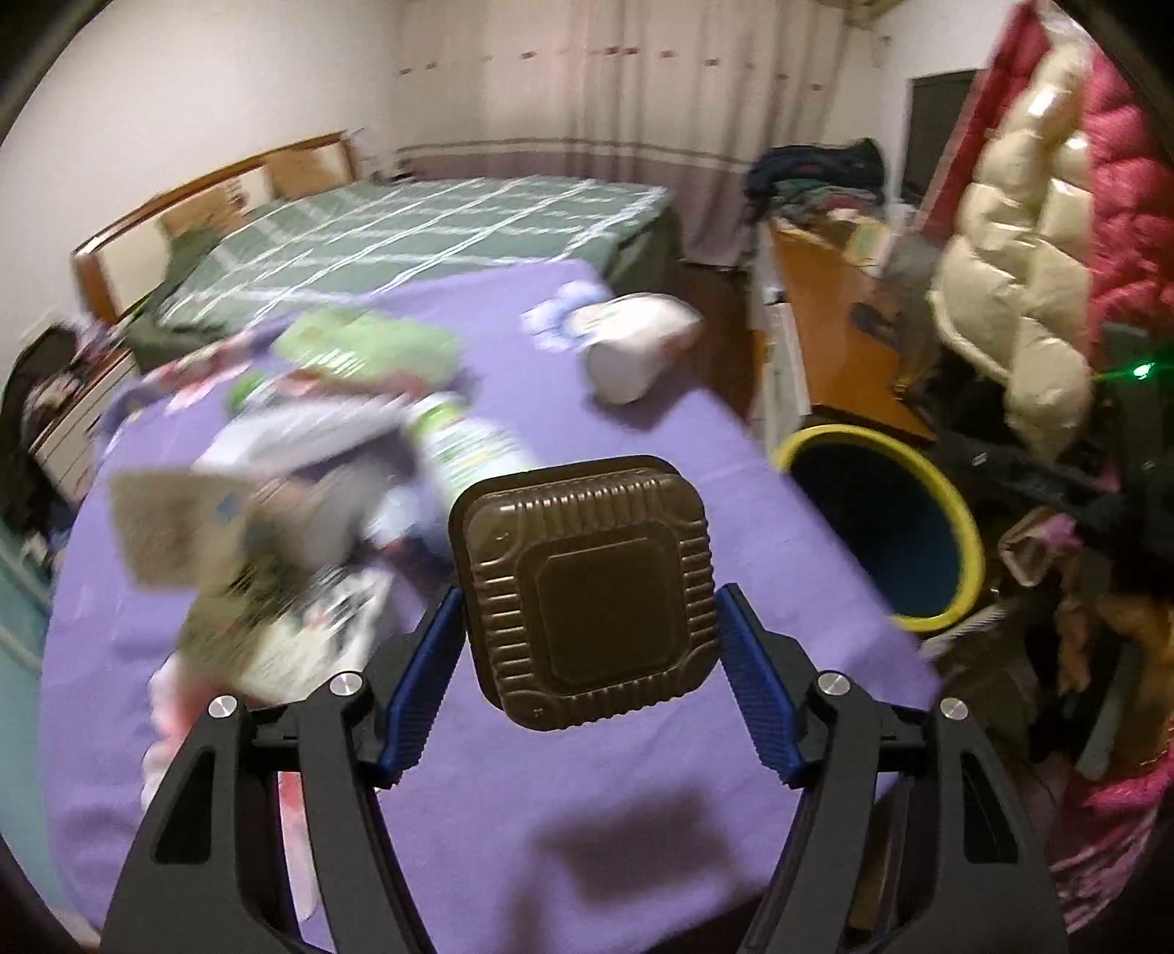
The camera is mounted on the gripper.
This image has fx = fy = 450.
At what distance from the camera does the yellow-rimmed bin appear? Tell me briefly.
It's 42.9 centimeters away.
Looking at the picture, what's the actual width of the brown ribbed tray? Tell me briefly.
Roughly 5.9 centimeters.
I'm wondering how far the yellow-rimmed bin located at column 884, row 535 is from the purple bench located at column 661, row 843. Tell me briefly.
approx 43.1 centimeters
